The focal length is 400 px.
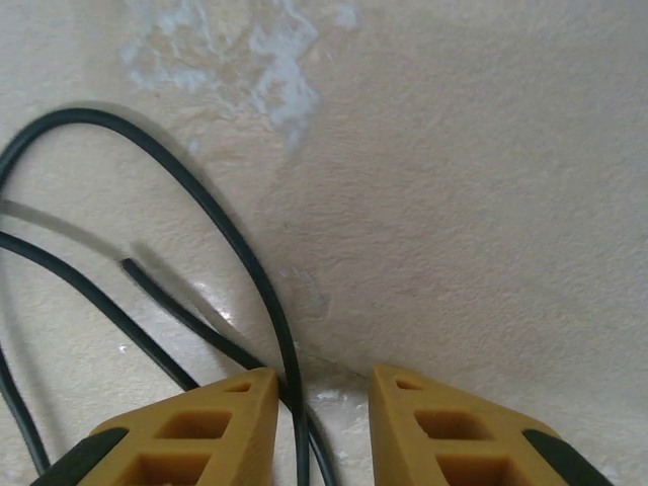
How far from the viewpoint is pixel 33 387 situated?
10.7 cm

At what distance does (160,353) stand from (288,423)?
0.120ft

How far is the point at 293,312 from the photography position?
0.304 feet

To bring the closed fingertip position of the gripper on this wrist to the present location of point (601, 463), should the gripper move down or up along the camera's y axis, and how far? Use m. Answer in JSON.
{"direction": "down", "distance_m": 0.019}

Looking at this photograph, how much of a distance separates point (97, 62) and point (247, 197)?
0.138 feet

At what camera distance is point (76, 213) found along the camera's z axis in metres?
0.092

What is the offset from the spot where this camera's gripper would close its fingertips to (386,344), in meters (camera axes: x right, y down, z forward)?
(0.014, -0.010, -0.002)

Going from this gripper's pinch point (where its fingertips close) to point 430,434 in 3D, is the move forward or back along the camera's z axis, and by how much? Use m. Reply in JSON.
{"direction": "back", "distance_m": 0.020}

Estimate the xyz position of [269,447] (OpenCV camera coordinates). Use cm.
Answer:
(-1.1, 4.4, 8.5)

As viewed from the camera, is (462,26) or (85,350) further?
(85,350)

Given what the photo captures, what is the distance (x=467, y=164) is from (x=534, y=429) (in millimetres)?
49

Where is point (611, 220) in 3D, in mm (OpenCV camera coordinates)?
(58, -4, 80)

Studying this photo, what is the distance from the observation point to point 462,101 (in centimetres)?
7.7

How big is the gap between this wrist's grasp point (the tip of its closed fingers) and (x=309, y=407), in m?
0.010

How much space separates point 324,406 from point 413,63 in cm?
8.0

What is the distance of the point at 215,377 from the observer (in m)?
0.099

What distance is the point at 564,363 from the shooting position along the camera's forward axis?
88 mm

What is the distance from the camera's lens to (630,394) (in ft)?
0.290

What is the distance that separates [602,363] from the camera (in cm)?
8.8

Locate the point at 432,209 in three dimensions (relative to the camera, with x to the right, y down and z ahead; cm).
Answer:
(2.3, -0.7, 8.3)

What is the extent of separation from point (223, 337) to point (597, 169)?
0.088 m

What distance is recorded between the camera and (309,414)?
99mm

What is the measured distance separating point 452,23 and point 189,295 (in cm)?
8.0
